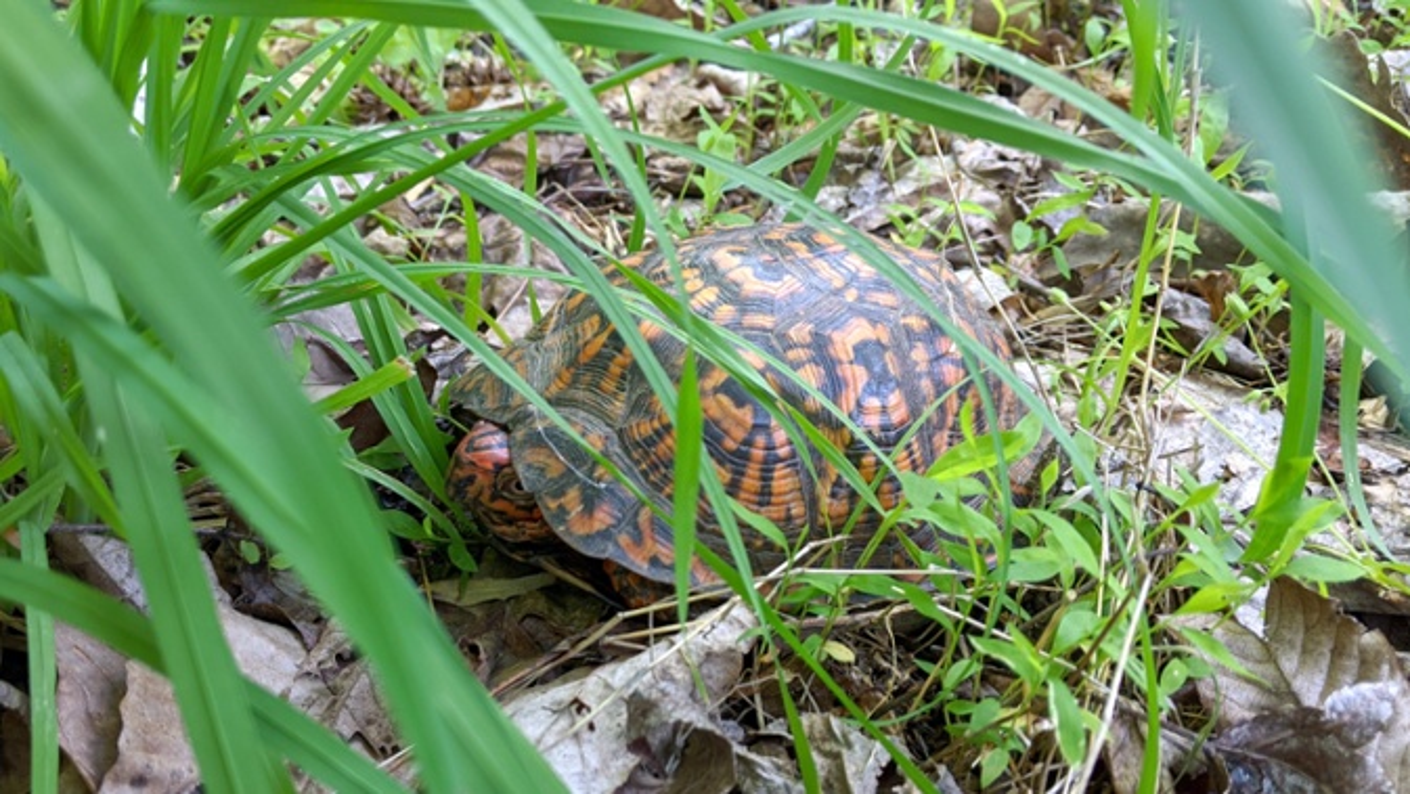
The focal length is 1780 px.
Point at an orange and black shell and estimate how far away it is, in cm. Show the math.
Location: (740, 434)
Opposite edges: (451, 472), (1000, 334)
Apparent span = √((1000 - 451)² + (472 - 334)²) = 566 px
Physical span ≈ 12.5 cm
Depth = focal length · physical span / apparent span = 1780 · 12.5 / 566 = 39.3 cm
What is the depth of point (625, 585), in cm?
37.9
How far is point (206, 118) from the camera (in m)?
0.309
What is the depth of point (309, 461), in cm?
20.4
